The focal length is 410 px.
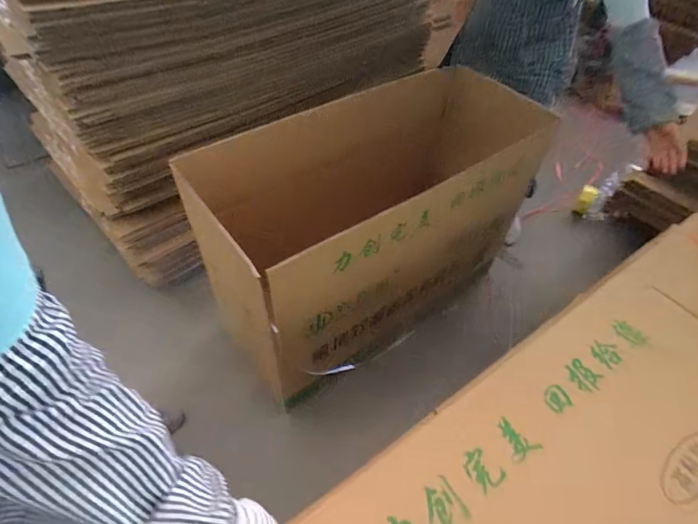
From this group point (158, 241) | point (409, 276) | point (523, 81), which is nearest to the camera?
point (409, 276)

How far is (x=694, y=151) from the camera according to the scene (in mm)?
1482

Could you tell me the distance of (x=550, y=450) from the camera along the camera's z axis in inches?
26.49

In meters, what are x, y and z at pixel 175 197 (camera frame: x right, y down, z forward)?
(-0.554, -0.204, 1.311)

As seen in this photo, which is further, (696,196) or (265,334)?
(696,196)

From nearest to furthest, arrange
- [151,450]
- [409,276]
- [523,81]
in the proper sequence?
[151,450] → [409,276] → [523,81]

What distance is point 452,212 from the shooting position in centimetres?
105.9

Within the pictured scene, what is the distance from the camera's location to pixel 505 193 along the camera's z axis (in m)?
1.307

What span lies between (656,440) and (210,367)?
3.768 ft

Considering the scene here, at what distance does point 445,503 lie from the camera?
596 mm

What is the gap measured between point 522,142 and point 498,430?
0.776 m

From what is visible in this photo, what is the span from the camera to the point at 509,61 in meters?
1.489

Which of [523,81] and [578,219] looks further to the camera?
[578,219]

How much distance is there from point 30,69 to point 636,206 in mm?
2293

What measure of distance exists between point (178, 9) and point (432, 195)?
2.859 ft

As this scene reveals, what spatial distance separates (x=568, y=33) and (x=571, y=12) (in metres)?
0.072

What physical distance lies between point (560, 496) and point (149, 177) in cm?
130.9

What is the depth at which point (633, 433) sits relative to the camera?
2.329ft

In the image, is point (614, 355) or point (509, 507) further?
point (614, 355)

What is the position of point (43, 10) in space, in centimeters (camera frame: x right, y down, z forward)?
(-69.1, -56.8, 93.0)

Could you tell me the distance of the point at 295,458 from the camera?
1.327 meters

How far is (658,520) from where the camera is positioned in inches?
24.49

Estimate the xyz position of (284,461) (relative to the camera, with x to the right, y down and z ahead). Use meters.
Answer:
(-0.209, 0.644, 1.330)
